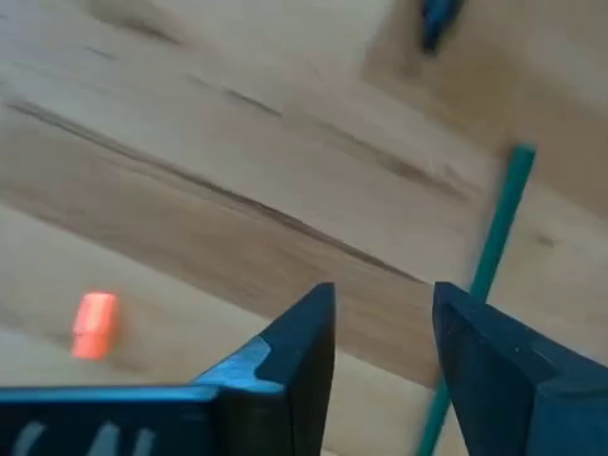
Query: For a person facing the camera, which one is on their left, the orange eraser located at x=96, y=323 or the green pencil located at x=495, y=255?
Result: the green pencil
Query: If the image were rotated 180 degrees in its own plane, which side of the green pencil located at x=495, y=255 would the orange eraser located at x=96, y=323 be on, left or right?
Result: right
